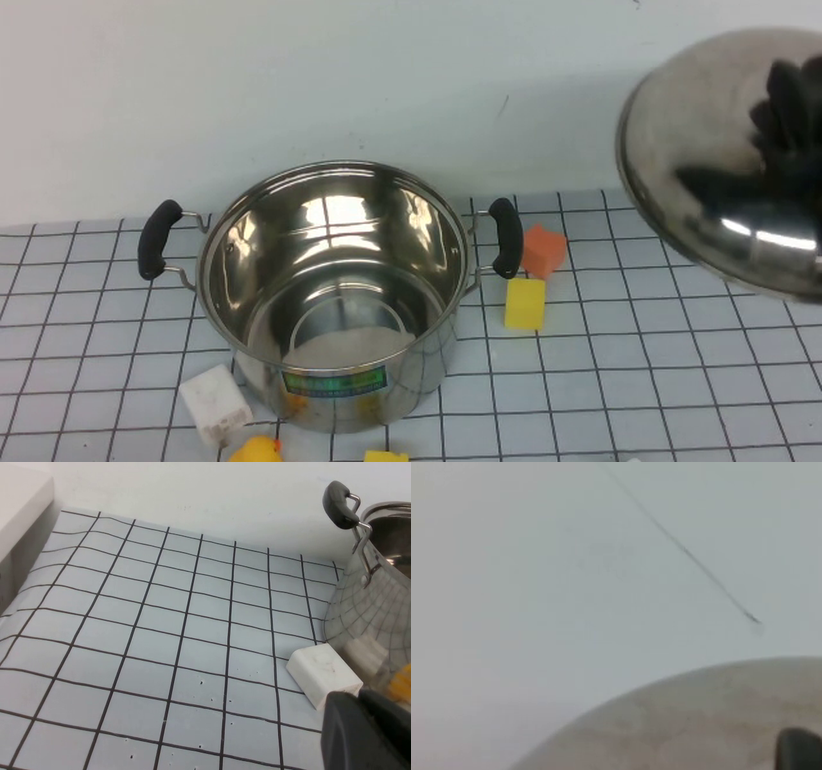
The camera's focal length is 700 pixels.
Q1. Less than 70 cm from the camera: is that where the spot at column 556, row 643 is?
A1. yes

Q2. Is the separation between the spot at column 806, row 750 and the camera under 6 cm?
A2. no

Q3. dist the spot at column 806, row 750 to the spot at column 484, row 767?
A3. about 36.4 cm

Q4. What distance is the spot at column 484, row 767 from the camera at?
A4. about 44.4 cm

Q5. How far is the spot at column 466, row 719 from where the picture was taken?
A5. about 42.6 cm

